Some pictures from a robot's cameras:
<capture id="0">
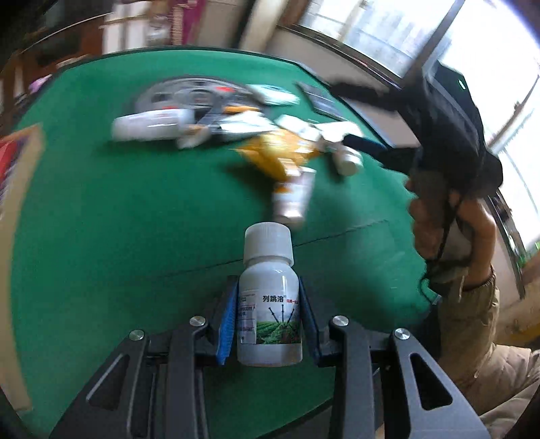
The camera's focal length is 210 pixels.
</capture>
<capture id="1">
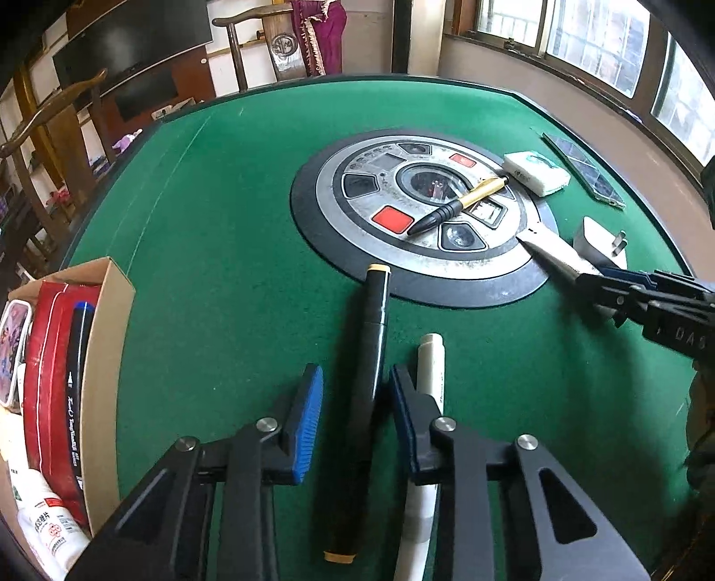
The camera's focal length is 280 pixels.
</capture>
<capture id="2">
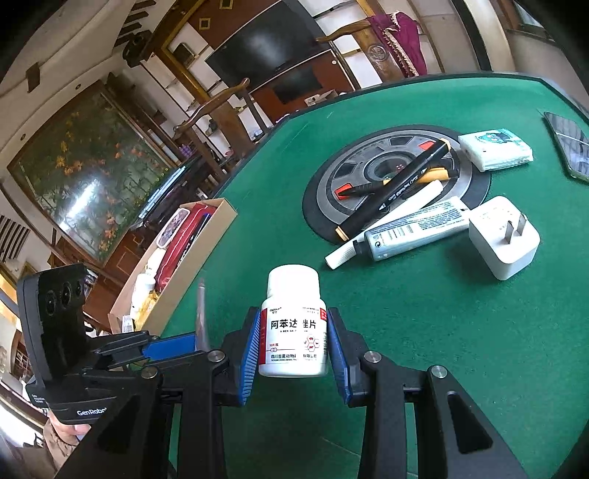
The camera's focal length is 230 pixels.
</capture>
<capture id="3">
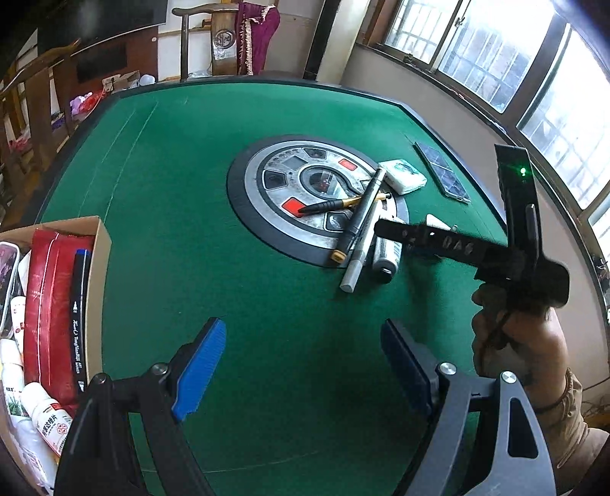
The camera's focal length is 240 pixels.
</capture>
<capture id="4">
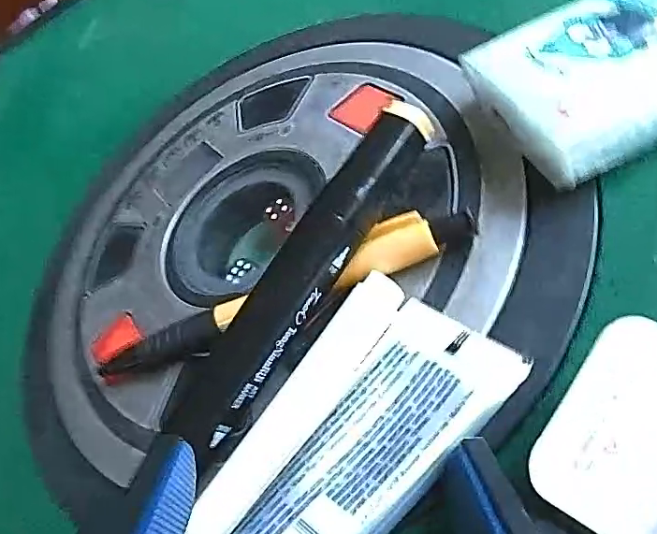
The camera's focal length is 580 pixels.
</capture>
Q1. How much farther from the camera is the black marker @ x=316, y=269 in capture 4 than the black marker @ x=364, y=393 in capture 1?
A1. 3.4 cm.

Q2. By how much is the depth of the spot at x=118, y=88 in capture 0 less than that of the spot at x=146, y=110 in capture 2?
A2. 219.0 cm.

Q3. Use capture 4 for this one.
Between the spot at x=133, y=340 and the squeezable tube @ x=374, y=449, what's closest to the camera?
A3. The squeezable tube @ x=374, y=449.

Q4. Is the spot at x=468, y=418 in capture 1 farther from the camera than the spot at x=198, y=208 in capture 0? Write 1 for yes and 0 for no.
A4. 0

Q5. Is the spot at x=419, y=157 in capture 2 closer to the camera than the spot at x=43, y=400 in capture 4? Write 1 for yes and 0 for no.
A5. 1

